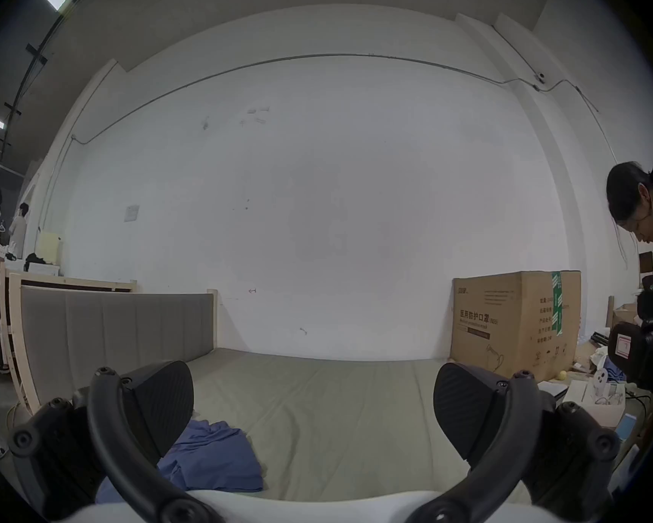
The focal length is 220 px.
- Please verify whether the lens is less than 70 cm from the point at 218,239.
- no
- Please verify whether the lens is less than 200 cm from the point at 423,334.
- yes
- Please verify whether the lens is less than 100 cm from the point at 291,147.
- no
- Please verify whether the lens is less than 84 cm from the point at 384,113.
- no
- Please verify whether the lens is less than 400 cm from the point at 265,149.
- yes
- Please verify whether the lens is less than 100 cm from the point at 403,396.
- yes
